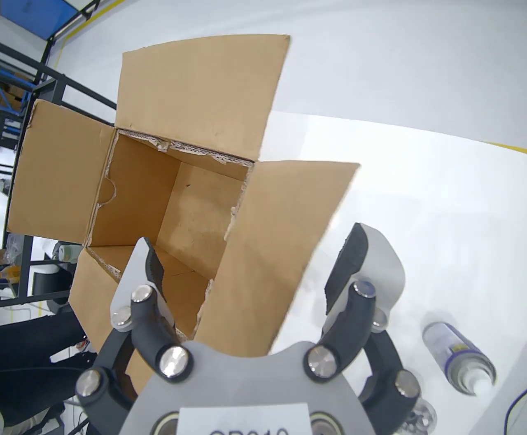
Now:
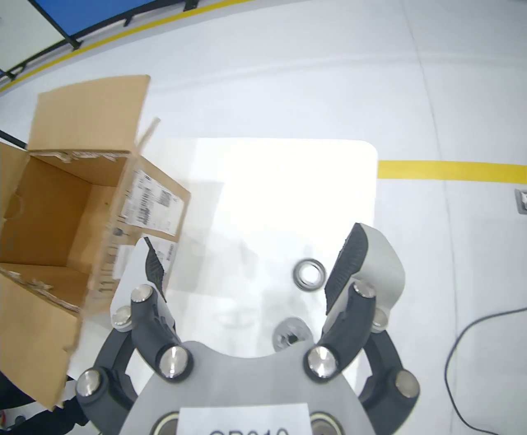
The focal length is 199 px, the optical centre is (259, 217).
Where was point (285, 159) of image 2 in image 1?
[442, 175]
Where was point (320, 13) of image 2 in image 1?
out of view
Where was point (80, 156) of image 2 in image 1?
[180, 148]
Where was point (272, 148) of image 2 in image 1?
[422, 154]
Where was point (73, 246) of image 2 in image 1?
[163, 225]
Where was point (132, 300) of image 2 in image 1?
on the gripper
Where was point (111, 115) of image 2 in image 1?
[224, 100]
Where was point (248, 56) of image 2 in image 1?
out of view
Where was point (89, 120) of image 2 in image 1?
[193, 103]
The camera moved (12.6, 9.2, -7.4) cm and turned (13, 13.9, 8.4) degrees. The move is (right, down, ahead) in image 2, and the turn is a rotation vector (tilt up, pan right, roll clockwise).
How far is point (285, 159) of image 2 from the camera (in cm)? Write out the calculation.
Match in image 1: (442, 175)
Lens distortion: too large to triangulate
Depth by eye ~ 40.1 cm
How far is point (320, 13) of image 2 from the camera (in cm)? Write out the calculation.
Match in image 1: out of view, so can't triangulate
Depth by eye ~ 125.1 cm
